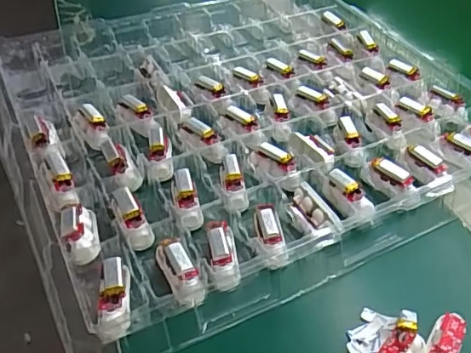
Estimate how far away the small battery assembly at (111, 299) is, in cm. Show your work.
Opposite edges: (116, 256), (112, 341)
Physical size: about 6.0 cm
Apparent size = sqrt((116 - 112)^2 + (341 - 256)^2) = 85 px
Focal length: about 530 px
Depth = focal length * physical size / apparent size = 530 * 6.0 / 85 = 37.4 cm
